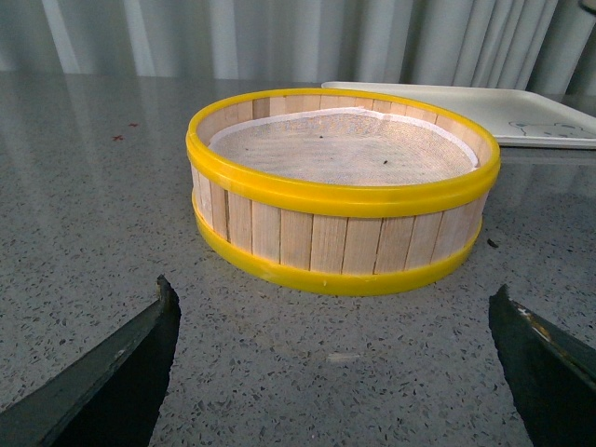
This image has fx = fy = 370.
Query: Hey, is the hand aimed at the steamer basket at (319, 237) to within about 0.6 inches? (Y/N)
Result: N
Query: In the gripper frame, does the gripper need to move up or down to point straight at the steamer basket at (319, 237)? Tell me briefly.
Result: Move the gripper down.
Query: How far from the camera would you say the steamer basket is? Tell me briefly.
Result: The depth is 7.7 inches.
